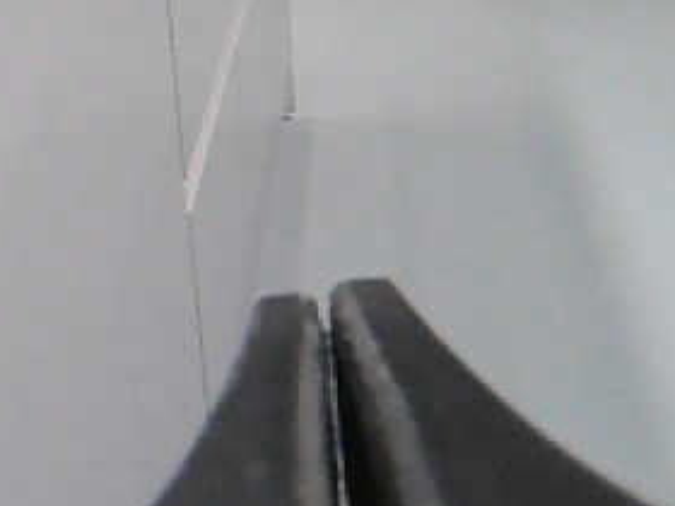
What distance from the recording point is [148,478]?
2.814 ft

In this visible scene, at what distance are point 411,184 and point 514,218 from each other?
190 millimetres

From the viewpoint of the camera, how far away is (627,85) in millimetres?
2255

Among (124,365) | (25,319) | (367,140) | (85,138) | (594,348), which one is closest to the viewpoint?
(25,319)

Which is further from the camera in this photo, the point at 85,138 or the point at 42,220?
the point at 85,138

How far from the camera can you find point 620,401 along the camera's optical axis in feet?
4.943

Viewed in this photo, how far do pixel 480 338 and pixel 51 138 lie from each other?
1.067 meters

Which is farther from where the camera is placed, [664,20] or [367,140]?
[664,20]

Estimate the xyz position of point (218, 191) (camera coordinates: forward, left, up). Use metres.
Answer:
(1.201, 0.120, 0.062)

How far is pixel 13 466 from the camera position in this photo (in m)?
0.547

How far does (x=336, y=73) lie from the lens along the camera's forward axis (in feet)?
7.733

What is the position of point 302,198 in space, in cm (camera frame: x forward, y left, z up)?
(194.4, 5.6, 8.8)

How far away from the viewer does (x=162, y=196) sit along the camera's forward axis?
0.902m

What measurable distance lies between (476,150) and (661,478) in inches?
31.28

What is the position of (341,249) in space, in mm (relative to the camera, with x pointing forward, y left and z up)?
(1810, -5, 6)

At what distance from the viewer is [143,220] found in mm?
846

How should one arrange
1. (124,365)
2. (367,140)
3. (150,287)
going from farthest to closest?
(367,140) → (150,287) → (124,365)

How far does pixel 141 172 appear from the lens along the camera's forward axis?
2.744ft

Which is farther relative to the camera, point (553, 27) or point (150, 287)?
point (553, 27)

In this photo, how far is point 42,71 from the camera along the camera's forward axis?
1.964 feet

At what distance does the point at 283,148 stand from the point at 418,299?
0.517 metres

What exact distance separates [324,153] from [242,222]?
0.659m

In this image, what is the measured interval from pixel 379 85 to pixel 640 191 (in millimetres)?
585
